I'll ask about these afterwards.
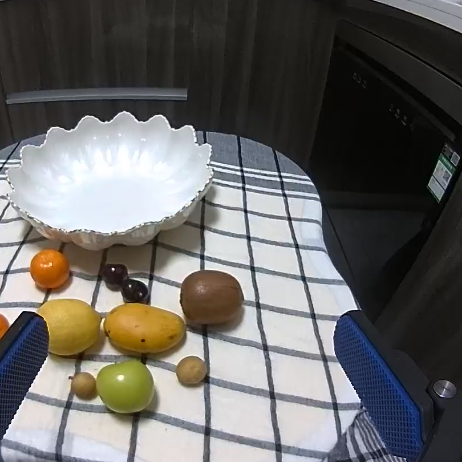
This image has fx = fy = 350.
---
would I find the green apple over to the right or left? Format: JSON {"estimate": "left"}
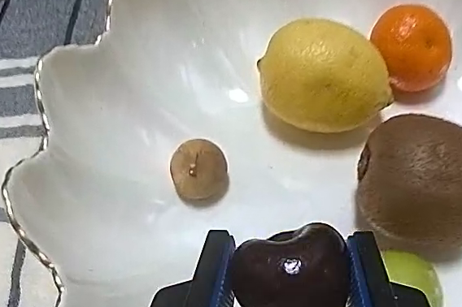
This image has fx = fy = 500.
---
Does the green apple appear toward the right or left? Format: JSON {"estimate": "right"}
